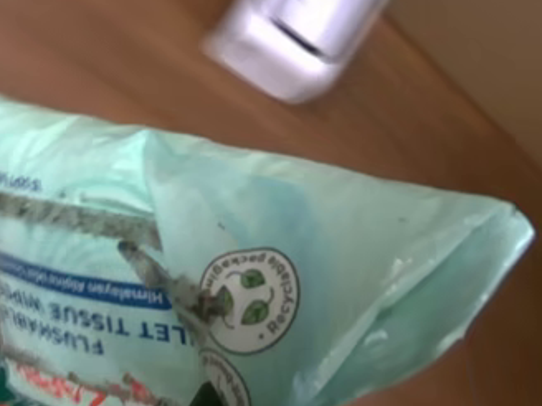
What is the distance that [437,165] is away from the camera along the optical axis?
612 mm

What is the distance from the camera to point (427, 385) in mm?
604

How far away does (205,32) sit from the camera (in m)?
0.470

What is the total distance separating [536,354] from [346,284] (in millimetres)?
726

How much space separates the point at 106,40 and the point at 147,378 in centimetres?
37.2

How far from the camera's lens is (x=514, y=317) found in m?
0.682

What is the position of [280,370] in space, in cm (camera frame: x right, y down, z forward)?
(0.1, 2.7, 8.7)

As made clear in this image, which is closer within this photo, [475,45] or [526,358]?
[475,45]

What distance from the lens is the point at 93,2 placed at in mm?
421

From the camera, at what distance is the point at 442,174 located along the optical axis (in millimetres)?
616

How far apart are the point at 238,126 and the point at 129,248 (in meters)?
0.387

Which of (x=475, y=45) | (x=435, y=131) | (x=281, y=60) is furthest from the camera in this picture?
(x=435, y=131)

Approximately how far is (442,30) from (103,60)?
0.341 meters

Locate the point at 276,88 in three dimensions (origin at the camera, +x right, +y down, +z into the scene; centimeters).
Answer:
(0.5, -10.1, 47.7)

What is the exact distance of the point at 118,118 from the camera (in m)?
0.430

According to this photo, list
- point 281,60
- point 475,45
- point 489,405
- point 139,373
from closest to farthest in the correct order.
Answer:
1. point 139,373
2. point 281,60
3. point 475,45
4. point 489,405

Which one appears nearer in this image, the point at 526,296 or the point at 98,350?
the point at 98,350

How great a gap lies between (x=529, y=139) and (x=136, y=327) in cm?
66.2

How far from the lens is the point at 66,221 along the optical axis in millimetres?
111

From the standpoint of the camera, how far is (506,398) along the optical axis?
0.675 m

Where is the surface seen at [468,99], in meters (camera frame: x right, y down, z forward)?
(0.230, -0.120, 0.638)

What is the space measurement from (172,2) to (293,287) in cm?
41.8

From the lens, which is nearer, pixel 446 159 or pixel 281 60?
pixel 281 60
